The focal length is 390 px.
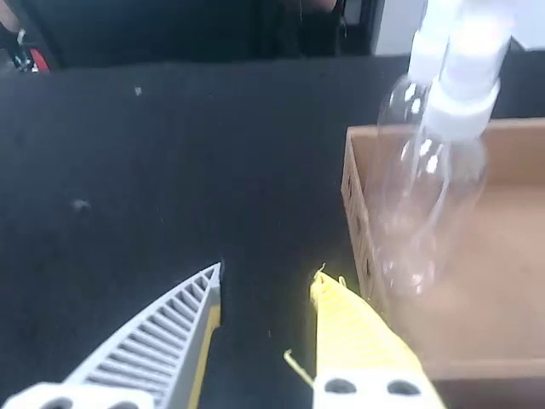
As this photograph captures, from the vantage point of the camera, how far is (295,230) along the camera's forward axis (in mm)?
267

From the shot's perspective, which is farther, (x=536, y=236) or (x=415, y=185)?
(x=536, y=236)

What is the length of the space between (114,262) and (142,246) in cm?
2.0

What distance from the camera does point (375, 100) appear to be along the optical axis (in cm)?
36.3

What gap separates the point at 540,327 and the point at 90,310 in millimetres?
256

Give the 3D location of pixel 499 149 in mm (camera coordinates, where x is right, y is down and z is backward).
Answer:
(153, -32, -252)

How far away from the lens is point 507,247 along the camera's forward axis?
0.245 m

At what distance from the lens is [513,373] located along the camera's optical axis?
0.489 ft

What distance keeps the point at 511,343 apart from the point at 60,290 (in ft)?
0.862

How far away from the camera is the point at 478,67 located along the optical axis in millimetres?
130

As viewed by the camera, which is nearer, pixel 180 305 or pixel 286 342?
pixel 180 305

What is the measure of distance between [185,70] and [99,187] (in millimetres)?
178

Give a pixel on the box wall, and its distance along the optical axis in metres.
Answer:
[356, 213], 0.231 metres

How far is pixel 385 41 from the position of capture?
1.658 metres

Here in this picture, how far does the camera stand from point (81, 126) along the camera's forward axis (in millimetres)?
362

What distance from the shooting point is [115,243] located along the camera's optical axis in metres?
0.269

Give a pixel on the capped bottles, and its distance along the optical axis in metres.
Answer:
[430, 188], 0.180 metres

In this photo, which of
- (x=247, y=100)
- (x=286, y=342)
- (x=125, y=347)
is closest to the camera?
(x=125, y=347)

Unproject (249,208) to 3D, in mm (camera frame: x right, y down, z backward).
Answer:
(-10, 7, -283)
